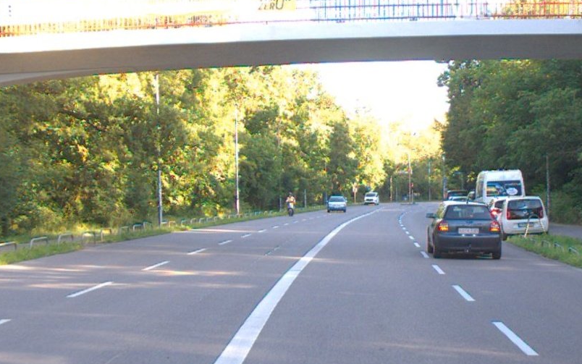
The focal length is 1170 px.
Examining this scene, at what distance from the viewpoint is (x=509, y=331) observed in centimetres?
1317

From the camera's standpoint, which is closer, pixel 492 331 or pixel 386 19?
pixel 492 331

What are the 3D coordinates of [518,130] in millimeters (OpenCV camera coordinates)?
(10144, -2186, 51657)

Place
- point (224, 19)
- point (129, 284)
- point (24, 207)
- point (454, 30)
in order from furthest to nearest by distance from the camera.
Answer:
1. point (24, 207)
2. point (224, 19)
3. point (454, 30)
4. point (129, 284)

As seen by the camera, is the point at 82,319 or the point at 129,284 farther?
the point at 129,284

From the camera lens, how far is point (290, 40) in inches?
1245

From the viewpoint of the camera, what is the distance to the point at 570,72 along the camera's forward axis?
5544 centimetres

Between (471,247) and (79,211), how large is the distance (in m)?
30.2

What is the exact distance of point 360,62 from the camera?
112 feet

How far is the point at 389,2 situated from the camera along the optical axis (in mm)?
31731

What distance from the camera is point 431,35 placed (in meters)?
31.6

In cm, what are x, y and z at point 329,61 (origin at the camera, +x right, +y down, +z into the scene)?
(112, -331, 3376)

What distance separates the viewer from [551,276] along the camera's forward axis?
73.6ft

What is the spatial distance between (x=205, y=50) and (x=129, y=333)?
2005 cm

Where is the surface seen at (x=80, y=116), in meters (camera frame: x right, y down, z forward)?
(-9.09, -2.74, 51.50)

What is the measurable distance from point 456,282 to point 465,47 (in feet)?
42.1

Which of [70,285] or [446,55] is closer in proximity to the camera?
[70,285]

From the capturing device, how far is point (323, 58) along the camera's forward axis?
1302 inches

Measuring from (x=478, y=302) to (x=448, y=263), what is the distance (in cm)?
982

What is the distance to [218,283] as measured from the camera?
19.7 metres

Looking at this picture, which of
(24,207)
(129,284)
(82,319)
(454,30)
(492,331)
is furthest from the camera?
(24,207)

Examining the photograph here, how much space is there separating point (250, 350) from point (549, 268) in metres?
14.6

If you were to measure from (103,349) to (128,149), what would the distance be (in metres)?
50.2
